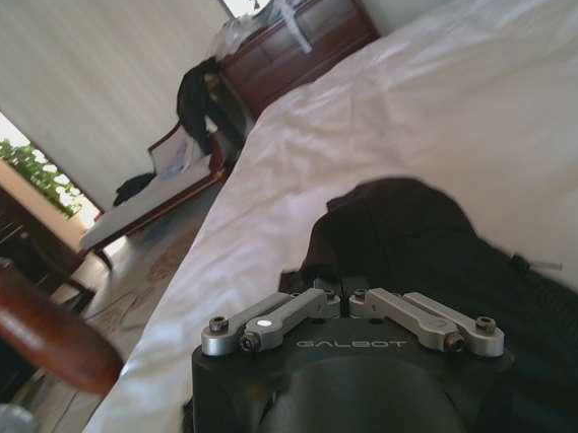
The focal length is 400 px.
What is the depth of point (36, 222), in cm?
434.7
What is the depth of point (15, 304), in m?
0.654
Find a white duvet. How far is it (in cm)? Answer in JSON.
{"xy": [507, 98], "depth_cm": 55.1}
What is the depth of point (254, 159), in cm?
111.6
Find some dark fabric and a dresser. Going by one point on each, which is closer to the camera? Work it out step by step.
Dark fabric: pixel (132, 187), depth ≈ 380.1 cm
Dresser: pixel (269, 65), depth ≈ 293.0 cm
Depths: 293.0 < 380.1
Closer: dresser
